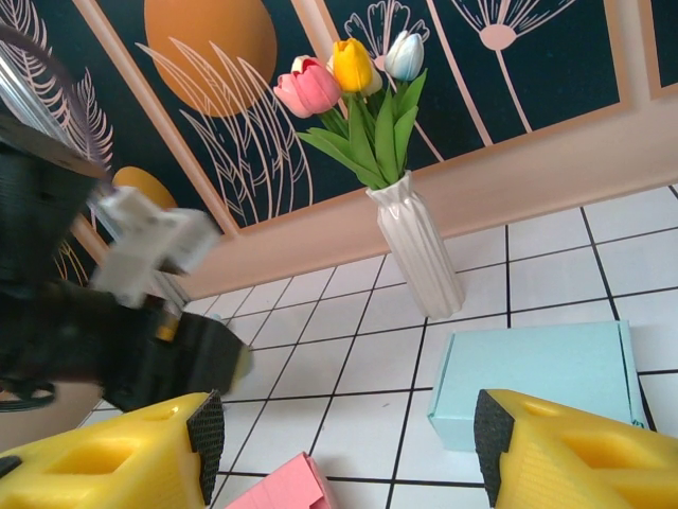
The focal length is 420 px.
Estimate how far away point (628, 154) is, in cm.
55.2
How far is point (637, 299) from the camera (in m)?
0.41
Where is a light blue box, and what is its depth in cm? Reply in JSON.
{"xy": [577, 366], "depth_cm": 32.6}
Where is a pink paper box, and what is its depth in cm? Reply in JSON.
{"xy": [295, 487], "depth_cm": 35.8}
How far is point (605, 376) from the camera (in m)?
0.31
